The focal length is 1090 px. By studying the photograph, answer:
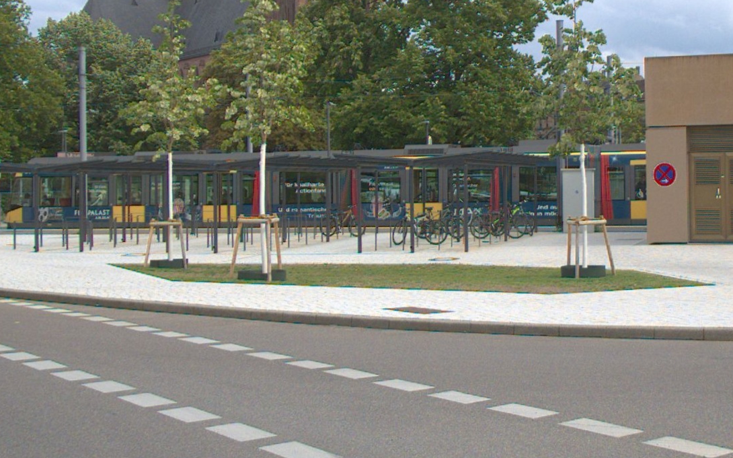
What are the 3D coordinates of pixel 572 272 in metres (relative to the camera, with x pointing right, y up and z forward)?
(4.00, -0.80, 20.92)

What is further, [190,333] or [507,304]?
[507,304]

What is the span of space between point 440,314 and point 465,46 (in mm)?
60248

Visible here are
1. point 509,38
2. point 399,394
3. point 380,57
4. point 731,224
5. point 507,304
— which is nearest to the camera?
point 399,394

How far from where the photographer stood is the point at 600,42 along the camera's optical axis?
2073 cm

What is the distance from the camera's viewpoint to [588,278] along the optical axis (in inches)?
777

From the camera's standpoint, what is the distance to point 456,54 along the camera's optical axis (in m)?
71.4

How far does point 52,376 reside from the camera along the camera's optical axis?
9.18 metres

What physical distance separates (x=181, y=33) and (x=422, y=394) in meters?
19.8

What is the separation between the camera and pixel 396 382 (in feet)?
27.8

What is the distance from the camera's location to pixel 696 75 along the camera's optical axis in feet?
87.1

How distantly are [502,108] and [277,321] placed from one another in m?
59.7

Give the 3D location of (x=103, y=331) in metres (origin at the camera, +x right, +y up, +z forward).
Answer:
(-2.83, -1.06, 12.25)

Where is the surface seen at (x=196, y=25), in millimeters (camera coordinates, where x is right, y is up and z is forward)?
(-4123, 4709, 26773)

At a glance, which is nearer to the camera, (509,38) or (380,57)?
(509,38)

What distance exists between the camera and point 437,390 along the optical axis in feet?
26.1

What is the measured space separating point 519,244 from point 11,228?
27.5m

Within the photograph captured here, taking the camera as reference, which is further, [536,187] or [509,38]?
[509,38]

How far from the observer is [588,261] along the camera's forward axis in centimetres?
2410

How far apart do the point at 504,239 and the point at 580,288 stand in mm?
15926

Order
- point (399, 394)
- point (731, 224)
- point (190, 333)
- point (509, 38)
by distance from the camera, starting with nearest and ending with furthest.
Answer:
1. point (399, 394)
2. point (190, 333)
3. point (731, 224)
4. point (509, 38)

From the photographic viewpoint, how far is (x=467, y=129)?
242 feet

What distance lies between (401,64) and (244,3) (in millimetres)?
51891
